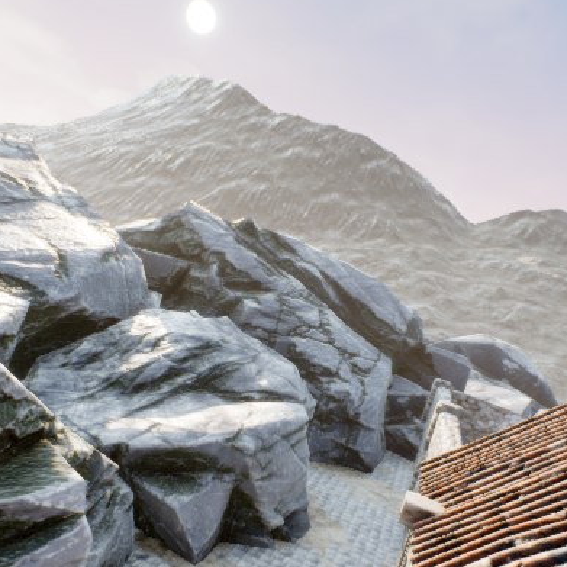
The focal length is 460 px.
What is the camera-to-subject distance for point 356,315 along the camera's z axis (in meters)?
20.5

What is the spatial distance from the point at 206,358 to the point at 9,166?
28.5ft

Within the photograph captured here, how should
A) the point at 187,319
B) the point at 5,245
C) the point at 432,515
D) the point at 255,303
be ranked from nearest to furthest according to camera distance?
the point at 432,515 < the point at 5,245 < the point at 187,319 < the point at 255,303

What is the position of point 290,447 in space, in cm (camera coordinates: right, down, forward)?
(16, 354, 962)

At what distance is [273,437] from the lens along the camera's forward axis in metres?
9.21

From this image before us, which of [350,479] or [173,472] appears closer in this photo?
[173,472]

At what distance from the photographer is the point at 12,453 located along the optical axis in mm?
4711

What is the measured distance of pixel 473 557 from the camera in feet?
11.3

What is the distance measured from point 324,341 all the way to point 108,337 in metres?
7.81

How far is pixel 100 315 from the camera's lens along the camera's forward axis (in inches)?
447

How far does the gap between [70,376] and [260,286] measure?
9.15 m

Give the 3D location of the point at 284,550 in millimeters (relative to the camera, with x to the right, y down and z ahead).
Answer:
(31, 5300, 8690)

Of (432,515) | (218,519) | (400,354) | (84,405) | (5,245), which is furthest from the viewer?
(400,354)

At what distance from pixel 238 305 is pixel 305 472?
782 cm

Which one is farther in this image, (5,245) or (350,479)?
(350,479)

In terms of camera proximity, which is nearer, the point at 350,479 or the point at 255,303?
the point at 350,479

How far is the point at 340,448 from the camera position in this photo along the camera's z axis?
14.4 metres

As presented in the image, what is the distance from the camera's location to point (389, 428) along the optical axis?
1758cm

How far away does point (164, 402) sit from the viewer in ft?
31.7

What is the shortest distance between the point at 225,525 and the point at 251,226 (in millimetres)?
14618

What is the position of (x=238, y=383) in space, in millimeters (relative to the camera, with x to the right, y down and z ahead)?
(-1103, 2516, 11288)

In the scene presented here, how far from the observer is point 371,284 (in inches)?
883

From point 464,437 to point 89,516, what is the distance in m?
15.1
